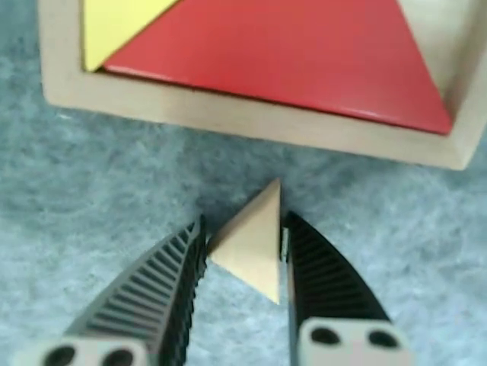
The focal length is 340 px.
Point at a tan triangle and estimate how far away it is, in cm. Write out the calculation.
Pixel: (246, 244)
Endpoints: (210, 241), (279, 241)
Span in the image = 279 - 210 = 69 px
Physical span ≈ 2.5 cm
Depth = focal length · physical span / span in the image = 340 · 2.5 / 69 = 12.3 cm
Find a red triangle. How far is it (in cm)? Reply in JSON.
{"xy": [345, 56], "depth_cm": 8.8}
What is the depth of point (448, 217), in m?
0.124
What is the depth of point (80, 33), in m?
0.087
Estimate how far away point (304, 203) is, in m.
0.117
